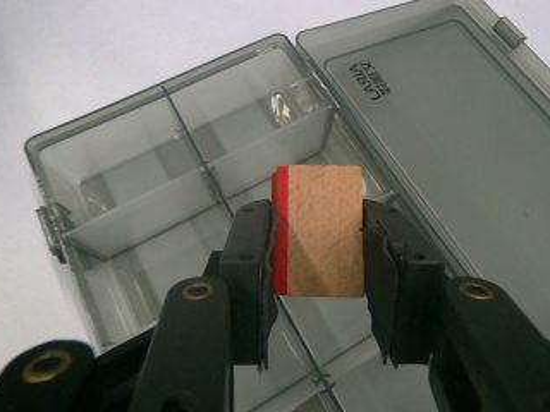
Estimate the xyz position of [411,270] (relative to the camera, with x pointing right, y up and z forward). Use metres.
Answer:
(0.025, -0.012, 0.068)

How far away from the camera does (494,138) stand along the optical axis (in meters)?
0.21

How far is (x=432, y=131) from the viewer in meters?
0.21

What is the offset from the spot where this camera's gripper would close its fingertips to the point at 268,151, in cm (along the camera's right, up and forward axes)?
(-1.4, 3.2, 6.2)

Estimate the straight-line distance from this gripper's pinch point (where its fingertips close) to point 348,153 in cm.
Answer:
10.4

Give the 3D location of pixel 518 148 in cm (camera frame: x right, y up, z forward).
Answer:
(13.6, 3.2, 20.3)

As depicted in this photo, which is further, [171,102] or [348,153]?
[348,153]

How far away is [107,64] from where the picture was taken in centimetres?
22.7

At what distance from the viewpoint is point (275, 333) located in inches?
6.85

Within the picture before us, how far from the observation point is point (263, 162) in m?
0.18

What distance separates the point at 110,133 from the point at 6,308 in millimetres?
97

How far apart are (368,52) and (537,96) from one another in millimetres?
102

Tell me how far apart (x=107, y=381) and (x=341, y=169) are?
0.06m

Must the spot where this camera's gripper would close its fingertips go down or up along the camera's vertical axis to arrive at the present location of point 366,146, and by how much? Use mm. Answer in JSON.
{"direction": "up", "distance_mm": 33}

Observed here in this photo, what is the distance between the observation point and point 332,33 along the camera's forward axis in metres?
0.20

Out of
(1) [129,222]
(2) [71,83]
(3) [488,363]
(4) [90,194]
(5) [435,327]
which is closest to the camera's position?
(3) [488,363]

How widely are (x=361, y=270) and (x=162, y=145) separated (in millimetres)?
155

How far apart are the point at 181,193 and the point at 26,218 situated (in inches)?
3.60

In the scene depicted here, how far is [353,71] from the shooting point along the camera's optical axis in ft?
0.67

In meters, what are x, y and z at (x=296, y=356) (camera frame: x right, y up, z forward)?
(0.010, -0.069, 0.171)

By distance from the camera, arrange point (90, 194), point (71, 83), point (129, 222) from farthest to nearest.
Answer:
point (71, 83)
point (90, 194)
point (129, 222)

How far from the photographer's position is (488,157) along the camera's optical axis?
20.2 centimetres

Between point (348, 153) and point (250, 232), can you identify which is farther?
point (348, 153)

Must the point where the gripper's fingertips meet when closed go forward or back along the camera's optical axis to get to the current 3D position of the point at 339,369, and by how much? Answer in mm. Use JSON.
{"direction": "forward", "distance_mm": 55}

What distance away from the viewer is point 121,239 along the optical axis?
0.569 feet

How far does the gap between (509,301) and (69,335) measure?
181 mm

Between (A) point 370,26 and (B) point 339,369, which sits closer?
(B) point 339,369
